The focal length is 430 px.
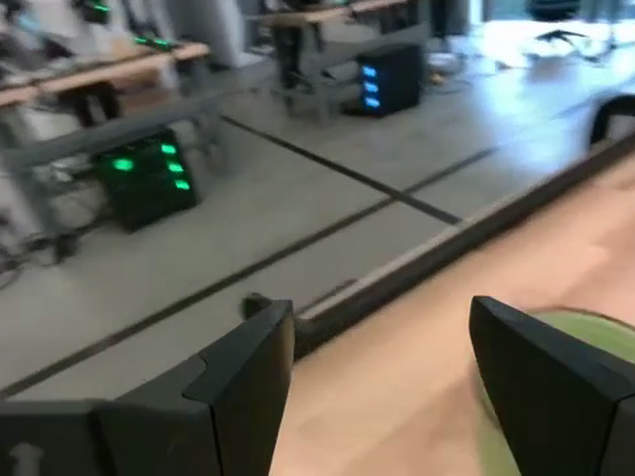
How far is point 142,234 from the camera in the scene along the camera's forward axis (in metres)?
2.53

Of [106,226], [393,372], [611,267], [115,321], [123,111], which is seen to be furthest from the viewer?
[123,111]

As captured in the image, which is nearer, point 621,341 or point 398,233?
point 621,341

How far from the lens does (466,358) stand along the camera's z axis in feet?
1.05

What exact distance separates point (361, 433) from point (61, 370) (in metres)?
1.77

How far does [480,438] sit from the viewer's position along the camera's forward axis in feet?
0.87

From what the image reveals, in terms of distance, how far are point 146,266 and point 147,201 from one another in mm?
521

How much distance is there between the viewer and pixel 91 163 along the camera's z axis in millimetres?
2383

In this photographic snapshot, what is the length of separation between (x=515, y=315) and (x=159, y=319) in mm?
1907

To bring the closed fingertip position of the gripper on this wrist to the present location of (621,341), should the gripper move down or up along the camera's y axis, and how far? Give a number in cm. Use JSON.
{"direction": "down", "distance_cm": 2.8}

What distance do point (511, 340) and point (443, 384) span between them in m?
0.24

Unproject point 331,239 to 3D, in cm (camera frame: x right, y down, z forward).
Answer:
(7.0, 1.0, 209.1)

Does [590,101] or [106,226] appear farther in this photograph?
[590,101]

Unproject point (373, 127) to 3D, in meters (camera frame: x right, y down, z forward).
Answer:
(0.445, -0.868, 3.358)

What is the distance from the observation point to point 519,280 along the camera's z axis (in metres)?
0.38

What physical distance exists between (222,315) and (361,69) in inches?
95.43

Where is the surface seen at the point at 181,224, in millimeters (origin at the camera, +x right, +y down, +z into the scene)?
(-788, -81, 2548)

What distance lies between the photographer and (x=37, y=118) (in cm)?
287.0

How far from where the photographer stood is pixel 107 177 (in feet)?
7.96

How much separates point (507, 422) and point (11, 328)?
94.69 inches

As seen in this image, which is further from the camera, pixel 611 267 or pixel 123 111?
pixel 123 111

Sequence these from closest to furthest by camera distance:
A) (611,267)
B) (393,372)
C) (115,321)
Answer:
(393,372) → (611,267) → (115,321)

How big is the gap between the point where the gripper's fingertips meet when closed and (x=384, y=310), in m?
0.28

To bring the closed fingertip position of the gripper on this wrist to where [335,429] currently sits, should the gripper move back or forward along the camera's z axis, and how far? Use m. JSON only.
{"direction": "forward", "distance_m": 0.185}

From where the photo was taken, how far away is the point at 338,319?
14.47 inches

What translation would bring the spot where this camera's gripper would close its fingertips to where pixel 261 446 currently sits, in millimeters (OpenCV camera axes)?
(-27, 19, -29)

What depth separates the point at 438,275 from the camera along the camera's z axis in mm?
409
